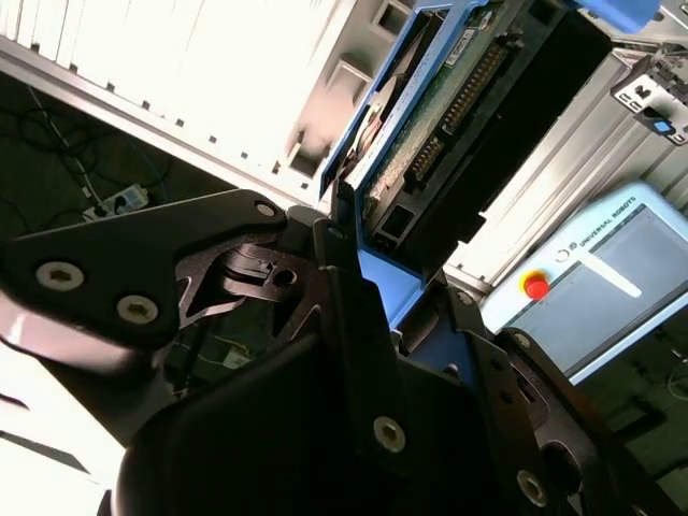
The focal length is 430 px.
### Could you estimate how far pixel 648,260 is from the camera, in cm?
55

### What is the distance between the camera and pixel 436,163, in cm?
13

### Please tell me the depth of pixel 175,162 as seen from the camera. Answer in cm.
136

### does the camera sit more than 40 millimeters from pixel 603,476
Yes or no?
Yes

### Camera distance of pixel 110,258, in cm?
7

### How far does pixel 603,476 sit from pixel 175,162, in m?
1.44

